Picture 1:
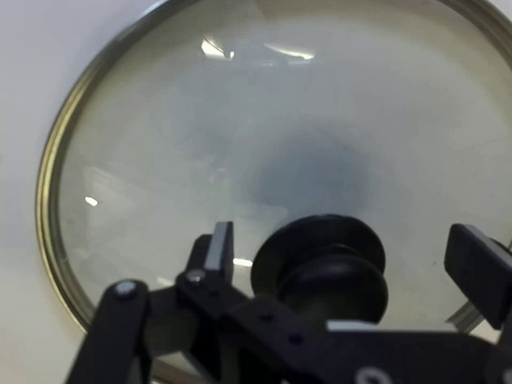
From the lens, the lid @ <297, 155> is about 18.5 cm away.
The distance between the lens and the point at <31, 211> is 18.7 cm.
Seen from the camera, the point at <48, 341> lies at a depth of 22.4 cm.
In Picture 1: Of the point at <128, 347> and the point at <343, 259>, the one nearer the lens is the point at <128, 347>.
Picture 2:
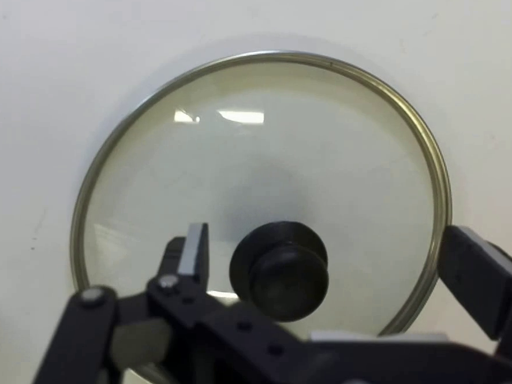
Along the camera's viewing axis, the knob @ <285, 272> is 23.1 cm out.
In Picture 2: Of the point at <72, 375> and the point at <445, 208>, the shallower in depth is the point at <72, 375>.
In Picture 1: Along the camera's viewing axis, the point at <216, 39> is 15.9 cm out.
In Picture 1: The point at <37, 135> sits 17.1 cm from the camera.
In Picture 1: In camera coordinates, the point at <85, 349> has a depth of 8.6 cm.
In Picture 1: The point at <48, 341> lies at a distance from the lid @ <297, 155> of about 17.5 cm.
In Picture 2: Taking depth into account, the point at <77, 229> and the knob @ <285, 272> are 13.1 cm apart.
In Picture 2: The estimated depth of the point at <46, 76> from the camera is 23.2 cm.
